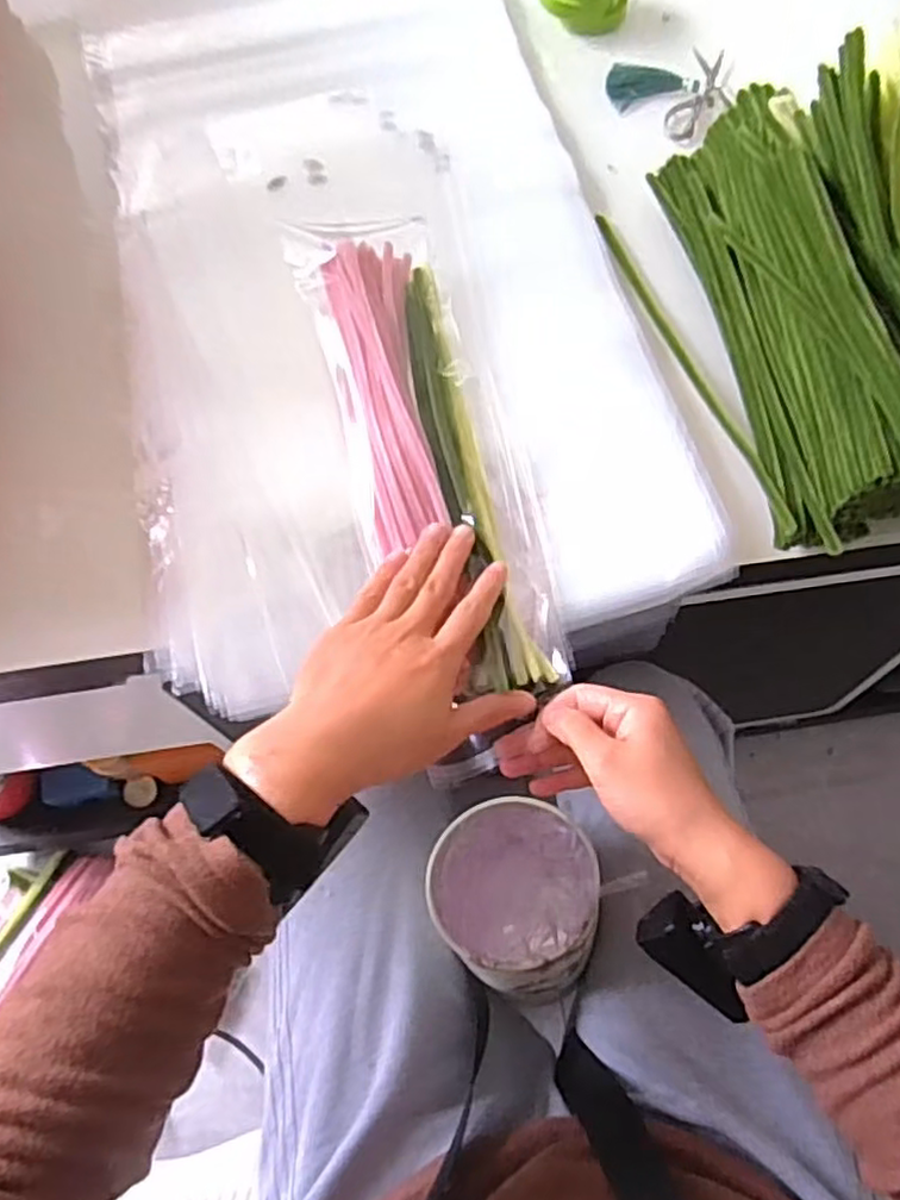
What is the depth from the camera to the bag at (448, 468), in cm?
47.1
